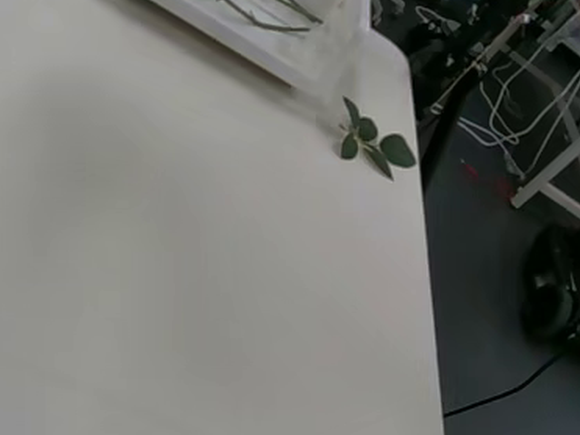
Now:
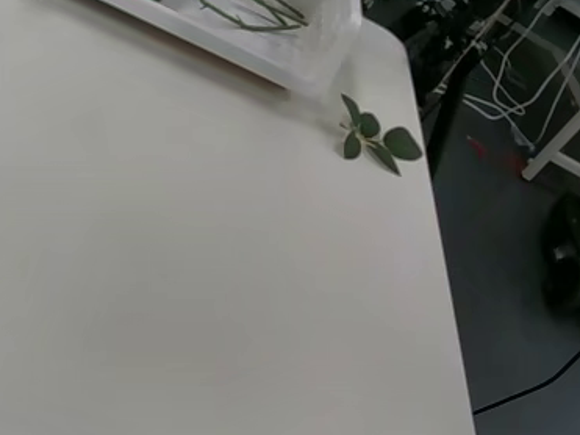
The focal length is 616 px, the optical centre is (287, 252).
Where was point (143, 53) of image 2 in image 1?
[157, 37]
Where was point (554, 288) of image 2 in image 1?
[531, 314]
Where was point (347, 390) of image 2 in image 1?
[326, 372]
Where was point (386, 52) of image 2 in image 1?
[390, 62]
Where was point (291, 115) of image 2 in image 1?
[294, 111]
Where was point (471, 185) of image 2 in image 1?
[460, 206]
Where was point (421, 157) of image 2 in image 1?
[414, 165]
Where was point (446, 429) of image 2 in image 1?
[416, 419]
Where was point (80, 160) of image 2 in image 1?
[90, 130]
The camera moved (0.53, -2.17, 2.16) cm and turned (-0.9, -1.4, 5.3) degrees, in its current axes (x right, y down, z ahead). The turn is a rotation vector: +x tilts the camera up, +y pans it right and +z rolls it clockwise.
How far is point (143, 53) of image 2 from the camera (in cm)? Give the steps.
Match in image 1: (157, 37)
Lens distortion: small
Without the rotation = (157, 37) rotated by (0.9, 1.4, -5.3) degrees = (152, 40)
Parallax in y = 40 − 53 = -13 px
Pixels from centre = 40 − 252 = -212 px
Depth = (focal length × move down − pixels from centre × move ahead) ÷ parallax = (616 × (-2.17) − (-212) × 2.16) ÷ (-13) = (-1336.72 − (-457.92)) ÷ (-13) = -878.8 ÷ (-13) = 67.6 cm
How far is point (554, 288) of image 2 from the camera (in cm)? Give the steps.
Match in image 1: (531, 314)
Lens distortion: small
Without the rotation = (531, 314) rotated by (0.9, 1.4, -5.3) degrees = (553, 281)
Parallax in y = 281 − 288 = -7 px, too small to triangulate
Depth ≈ 219.0 cm
